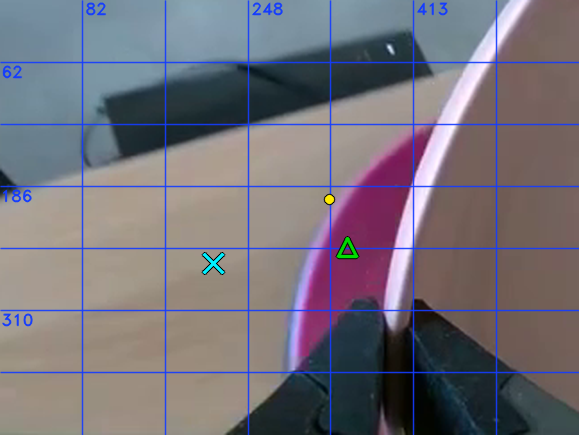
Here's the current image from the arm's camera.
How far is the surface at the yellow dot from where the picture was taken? around 23.9 cm
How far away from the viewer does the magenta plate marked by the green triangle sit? around 18.7 cm
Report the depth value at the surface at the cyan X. around 22.4 cm
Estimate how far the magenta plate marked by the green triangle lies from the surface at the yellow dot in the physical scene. around 5.5 cm
